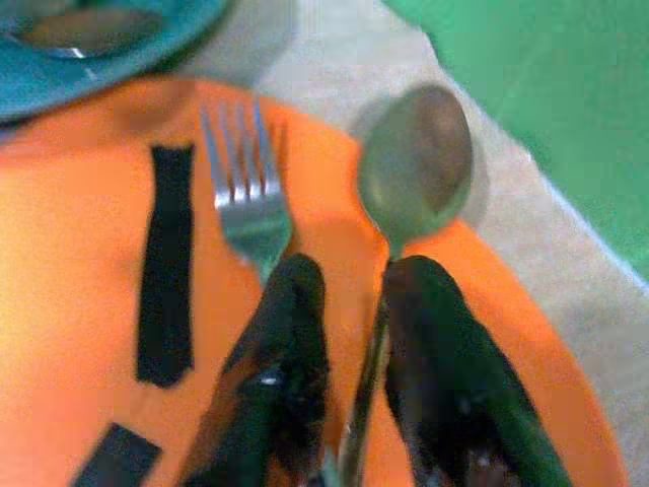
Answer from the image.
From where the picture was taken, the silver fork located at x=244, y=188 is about 14.4 centimetres away.
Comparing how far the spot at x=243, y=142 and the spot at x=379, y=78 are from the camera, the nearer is the spot at x=243, y=142.
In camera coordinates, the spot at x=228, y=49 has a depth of 19.1 centimetres.
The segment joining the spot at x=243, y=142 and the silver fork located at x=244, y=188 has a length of 2.1 centimetres.
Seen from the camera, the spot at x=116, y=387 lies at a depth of 11.7 centimetres.
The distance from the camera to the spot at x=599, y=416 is 12.8 centimetres.
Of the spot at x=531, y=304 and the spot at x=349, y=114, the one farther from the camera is the spot at x=349, y=114.
